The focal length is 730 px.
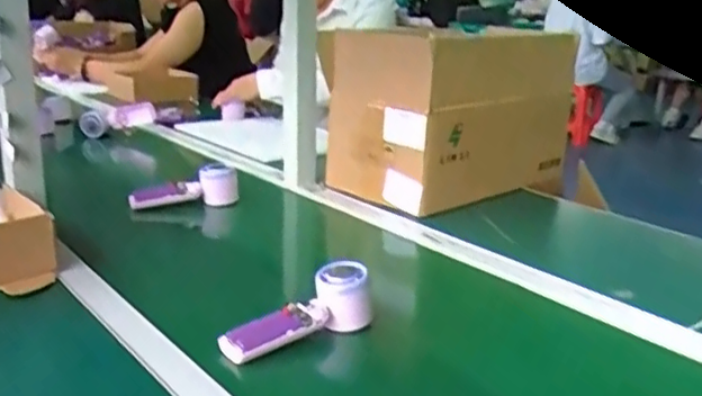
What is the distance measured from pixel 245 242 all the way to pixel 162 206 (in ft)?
0.589

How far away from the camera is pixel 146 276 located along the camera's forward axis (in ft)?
3.876

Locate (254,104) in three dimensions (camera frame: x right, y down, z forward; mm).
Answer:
(-237, -231, 1800)

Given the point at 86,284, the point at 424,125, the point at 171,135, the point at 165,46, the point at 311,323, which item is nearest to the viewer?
the point at 311,323

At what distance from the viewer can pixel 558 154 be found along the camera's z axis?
1322mm

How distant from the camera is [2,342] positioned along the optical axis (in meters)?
0.820

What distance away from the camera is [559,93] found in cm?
125.8

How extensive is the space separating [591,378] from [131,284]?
709 mm

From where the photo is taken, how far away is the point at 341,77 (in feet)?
3.861

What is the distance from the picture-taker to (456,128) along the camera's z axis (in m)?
1.072

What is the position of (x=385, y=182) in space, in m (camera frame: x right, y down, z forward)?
(0.053, -0.024, 1.135)

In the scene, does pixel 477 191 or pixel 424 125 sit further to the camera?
pixel 477 191

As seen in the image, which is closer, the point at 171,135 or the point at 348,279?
the point at 348,279

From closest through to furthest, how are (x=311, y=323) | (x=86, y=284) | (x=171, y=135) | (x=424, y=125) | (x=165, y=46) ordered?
1. (x=311, y=323)
2. (x=86, y=284)
3. (x=424, y=125)
4. (x=171, y=135)
5. (x=165, y=46)

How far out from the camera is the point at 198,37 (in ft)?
7.229

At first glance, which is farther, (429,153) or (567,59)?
(567,59)

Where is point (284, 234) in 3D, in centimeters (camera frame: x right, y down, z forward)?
(-11.9, 6.5, 130.0)

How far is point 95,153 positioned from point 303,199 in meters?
0.553

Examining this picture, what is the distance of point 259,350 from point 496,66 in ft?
2.077

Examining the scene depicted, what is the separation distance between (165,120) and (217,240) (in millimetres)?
573

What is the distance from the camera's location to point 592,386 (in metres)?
0.900

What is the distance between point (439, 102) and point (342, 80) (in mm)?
200

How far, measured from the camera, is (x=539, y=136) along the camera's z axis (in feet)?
4.086
